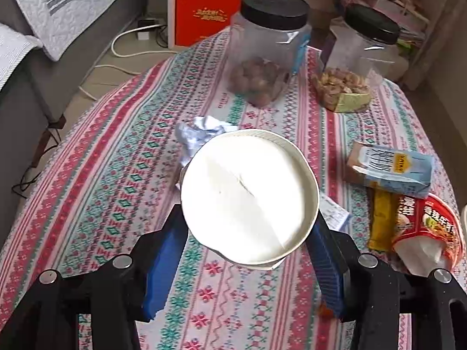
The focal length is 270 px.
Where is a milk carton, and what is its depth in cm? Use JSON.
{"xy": [392, 168], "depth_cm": 30.4}
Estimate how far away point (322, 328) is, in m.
0.216
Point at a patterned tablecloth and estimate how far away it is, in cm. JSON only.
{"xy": [207, 325], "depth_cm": 20.8}
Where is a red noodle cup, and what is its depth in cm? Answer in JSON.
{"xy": [429, 235], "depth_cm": 22.6}
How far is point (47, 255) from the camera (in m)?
0.213
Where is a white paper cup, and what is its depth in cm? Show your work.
Pixel: (248, 192)
Endpoints: (196, 154), (305, 239)
Size in pixels = √((305 − 196)² + (239 − 154)²) = 138 px
Physical size ≈ 5.3 cm
Depth = focal length × physical size / size in pixels = 270 × 5.3 / 138 = 10.4 cm
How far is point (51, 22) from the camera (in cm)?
45.7
